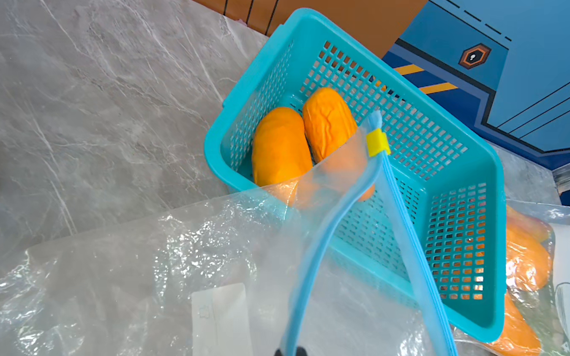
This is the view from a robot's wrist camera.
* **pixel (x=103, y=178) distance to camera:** 30.3 centimeters
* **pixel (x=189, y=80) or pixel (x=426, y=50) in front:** pixel (x=189, y=80)
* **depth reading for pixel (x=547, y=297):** 35.4 centimeters
